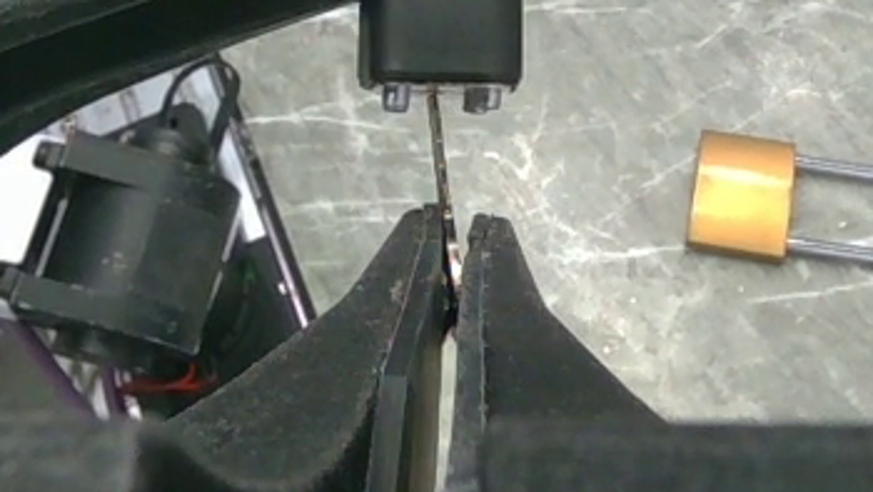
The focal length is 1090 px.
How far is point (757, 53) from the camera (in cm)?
54.7
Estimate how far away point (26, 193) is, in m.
0.394
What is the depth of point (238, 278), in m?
0.510
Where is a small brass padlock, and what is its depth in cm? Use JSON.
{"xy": [739, 223], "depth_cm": 49.7}
